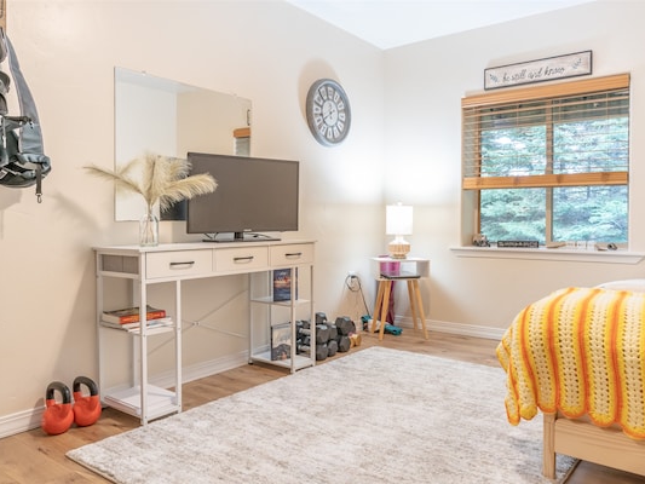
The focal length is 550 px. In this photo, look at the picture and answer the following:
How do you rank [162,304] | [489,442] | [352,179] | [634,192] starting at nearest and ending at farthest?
[489,442] → [162,304] → [634,192] → [352,179]

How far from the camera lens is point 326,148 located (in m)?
4.58

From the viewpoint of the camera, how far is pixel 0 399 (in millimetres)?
2633

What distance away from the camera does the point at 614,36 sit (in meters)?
4.02

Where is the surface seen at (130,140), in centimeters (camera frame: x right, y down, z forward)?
(-107, -56, 313)

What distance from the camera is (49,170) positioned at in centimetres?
268

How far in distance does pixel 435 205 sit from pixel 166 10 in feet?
8.96

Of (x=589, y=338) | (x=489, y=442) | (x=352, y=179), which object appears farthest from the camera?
(x=352, y=179)

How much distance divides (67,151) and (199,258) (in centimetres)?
84

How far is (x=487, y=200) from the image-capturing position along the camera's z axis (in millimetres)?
4835

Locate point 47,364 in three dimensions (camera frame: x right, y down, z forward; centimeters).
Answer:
(-136, 61, 281)

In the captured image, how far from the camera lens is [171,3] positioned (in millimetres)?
3332

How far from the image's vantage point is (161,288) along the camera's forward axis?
332 cm

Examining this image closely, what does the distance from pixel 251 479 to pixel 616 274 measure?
3177 mm

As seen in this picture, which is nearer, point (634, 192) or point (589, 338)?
point (589, 338)

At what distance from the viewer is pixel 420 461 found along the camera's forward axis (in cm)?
229

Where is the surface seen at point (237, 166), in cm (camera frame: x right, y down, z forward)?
(-53, -47, 347)

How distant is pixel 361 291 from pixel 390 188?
102cm

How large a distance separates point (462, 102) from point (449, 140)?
1.13ft

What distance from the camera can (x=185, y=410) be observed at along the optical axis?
2956mm

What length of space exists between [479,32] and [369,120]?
1200 mm

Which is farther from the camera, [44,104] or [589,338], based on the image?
[44,104]
